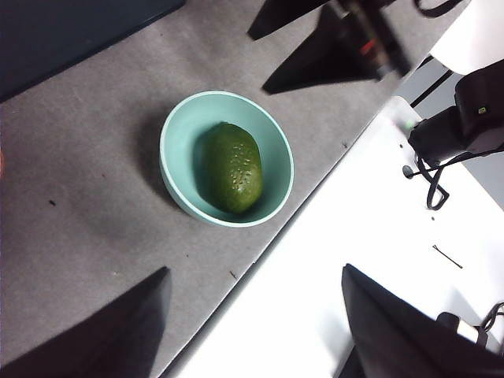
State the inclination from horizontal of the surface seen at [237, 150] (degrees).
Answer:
around 12°
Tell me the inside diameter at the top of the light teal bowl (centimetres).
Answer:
around 11.7 centimeters
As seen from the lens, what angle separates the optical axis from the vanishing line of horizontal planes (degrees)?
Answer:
around 58°
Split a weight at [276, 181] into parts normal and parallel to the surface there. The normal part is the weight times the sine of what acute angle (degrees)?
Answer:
around 24°
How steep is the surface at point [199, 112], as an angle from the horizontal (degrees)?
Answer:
around 74°
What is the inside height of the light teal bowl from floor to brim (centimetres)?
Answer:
around 5.5 centimeters
